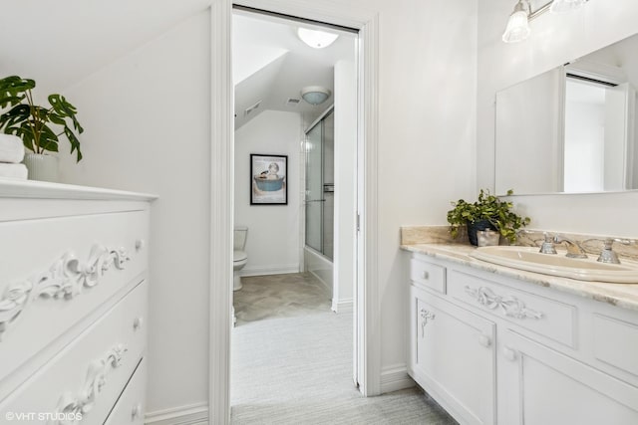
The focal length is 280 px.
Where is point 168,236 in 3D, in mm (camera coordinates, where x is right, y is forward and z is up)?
(-692, 1302, -110)

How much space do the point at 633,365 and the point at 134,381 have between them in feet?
5.09

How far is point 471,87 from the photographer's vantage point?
1800 millimetres

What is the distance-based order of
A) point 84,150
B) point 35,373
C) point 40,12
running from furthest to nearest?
point 84,150
point 40,12
point 35,373

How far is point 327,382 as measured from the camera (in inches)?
66.9

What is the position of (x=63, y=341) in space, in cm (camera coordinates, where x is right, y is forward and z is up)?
(-54, 60, -28)

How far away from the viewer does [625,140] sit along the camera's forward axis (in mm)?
1183

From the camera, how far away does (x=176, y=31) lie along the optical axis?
130cm

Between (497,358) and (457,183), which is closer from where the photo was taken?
(497,358)

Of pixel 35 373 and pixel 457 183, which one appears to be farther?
pixel 457 183

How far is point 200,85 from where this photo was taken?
134 centimetres

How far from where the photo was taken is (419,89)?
1688 mm

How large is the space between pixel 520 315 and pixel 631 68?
1.13 meters

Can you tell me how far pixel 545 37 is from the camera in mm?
1471

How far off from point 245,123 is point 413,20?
3.02 m

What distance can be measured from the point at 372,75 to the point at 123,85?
1.23 meters

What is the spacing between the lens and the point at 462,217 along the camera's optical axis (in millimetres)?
1625

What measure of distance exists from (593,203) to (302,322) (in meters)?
2.14

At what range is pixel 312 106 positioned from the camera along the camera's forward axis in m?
4.16

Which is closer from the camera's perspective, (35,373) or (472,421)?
(35,373)

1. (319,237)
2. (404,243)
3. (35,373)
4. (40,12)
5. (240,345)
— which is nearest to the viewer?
(35,373)

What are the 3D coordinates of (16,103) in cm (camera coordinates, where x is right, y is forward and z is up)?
(-89, 83, 32)

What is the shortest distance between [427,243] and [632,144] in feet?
3.12
